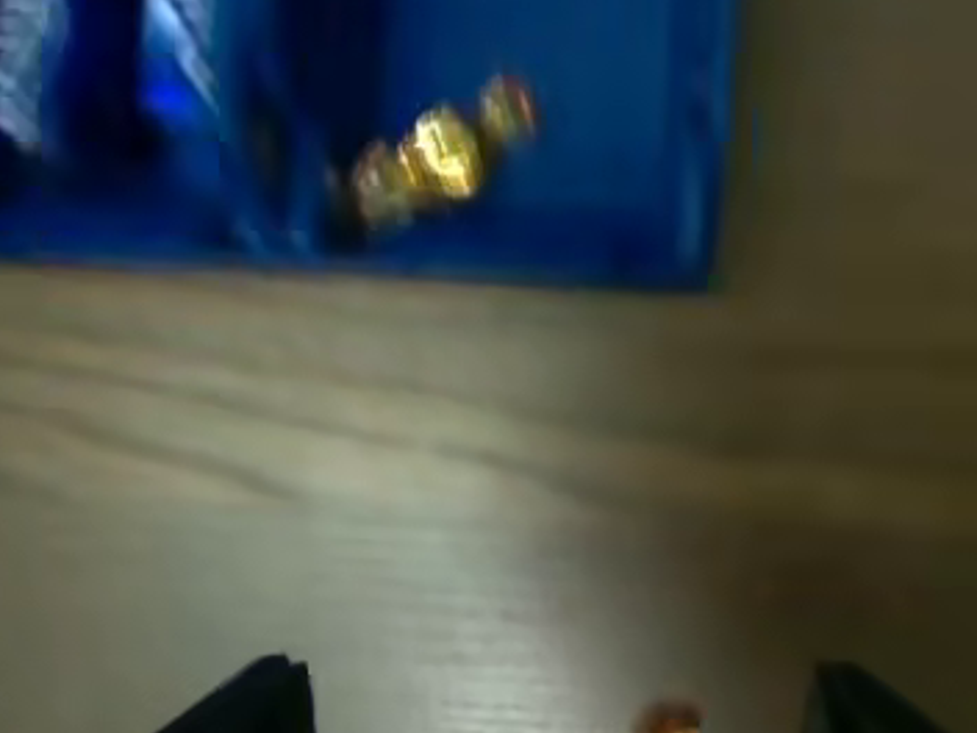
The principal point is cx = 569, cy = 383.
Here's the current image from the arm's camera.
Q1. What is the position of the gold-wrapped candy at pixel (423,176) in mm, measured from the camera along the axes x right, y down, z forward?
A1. (-40, -57, 248)

